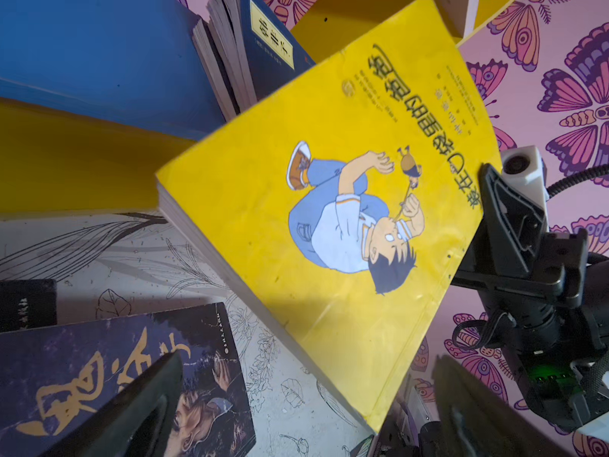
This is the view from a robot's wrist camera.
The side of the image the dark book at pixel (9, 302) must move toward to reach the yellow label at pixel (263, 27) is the right.
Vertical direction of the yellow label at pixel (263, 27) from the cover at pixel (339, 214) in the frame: up
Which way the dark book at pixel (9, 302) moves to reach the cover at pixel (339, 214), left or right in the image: right.
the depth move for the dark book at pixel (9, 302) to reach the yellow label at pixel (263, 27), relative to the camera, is farther
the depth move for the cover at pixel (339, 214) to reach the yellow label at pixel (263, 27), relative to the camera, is farther
